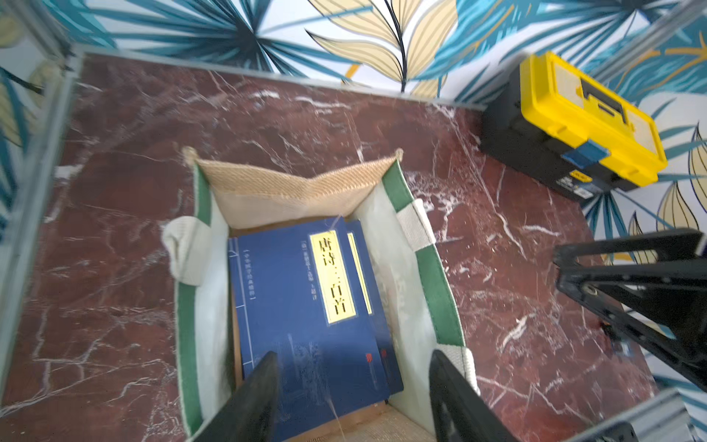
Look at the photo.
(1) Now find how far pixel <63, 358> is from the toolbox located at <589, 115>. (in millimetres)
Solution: 911 mm
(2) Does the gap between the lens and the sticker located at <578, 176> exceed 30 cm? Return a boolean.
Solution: true
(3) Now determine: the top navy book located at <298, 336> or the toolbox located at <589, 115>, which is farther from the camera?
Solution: the toolbox
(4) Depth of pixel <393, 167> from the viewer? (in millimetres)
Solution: 232 mm
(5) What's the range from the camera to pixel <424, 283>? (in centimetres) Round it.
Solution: 22 cm
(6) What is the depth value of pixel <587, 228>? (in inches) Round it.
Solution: 26 in
